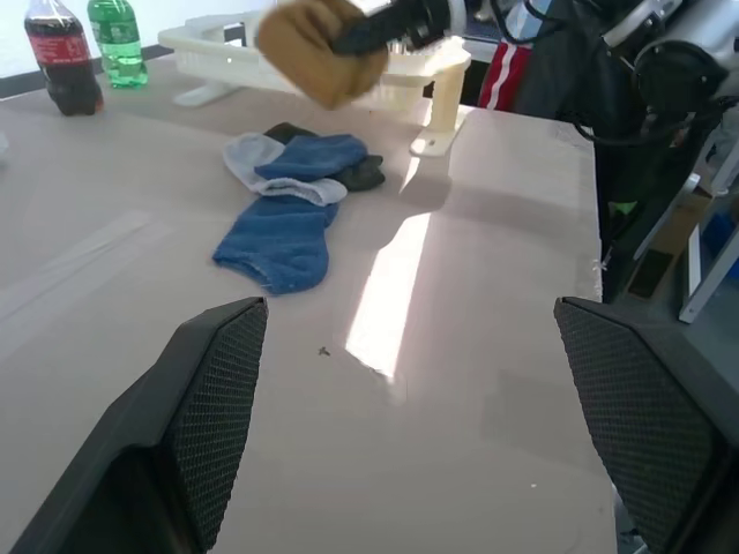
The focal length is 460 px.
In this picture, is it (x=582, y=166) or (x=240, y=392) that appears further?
(x=582, y=166)

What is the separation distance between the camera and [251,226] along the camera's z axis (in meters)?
0.402

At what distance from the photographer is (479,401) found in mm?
284

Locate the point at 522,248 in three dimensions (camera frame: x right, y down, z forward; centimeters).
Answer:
(14.0, -3.1, 42.3)

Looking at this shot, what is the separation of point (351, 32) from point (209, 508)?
0.377m

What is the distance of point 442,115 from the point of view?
616 mm

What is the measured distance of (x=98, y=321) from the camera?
316 millimetres

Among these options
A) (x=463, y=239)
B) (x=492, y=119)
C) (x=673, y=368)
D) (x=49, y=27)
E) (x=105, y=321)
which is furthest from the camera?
(x=492, y=119)

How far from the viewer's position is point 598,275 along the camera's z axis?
0.402 meters

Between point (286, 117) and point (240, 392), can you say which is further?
point (286, 117)

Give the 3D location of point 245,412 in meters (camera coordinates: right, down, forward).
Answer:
(-0.024, 0.025, 0.088)

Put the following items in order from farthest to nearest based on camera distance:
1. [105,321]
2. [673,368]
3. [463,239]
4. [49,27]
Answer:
[49,27], [463,239], [105,321], [673,368]

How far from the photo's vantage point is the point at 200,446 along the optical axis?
0.218 ft

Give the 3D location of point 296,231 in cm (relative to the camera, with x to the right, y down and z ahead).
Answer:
(-6.5, -4.4, 40.2)

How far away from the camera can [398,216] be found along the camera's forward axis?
17.76 inches

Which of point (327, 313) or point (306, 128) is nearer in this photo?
point (327, 313)

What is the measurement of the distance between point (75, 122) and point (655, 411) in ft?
2.325

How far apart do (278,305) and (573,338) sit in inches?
10.46

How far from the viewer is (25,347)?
0.294 meters

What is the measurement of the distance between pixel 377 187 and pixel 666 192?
29.00 inches

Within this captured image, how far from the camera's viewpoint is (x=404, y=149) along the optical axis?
582 millimetres

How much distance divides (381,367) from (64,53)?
566 mm

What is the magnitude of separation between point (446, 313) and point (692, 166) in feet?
2.720
